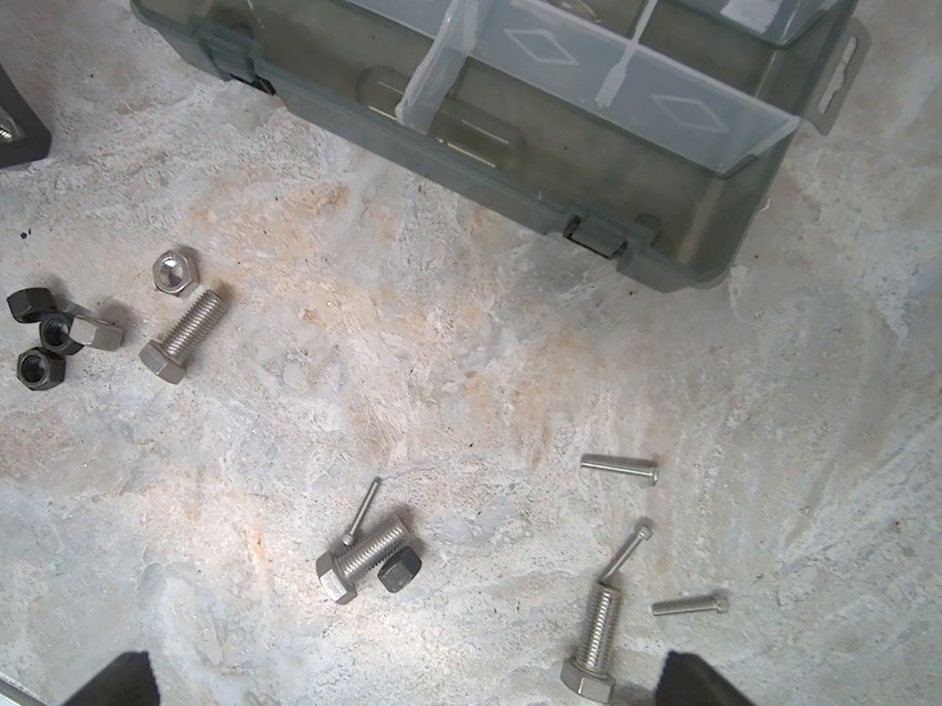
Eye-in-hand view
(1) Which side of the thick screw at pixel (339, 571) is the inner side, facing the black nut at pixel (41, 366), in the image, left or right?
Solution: left
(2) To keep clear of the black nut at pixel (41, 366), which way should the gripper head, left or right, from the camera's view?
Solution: right
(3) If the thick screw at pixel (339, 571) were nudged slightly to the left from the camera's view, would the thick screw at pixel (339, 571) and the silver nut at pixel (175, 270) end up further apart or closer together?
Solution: closer together
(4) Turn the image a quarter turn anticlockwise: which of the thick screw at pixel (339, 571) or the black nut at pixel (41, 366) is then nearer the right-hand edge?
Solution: the thick screw
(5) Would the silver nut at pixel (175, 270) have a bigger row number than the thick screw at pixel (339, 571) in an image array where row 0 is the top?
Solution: no
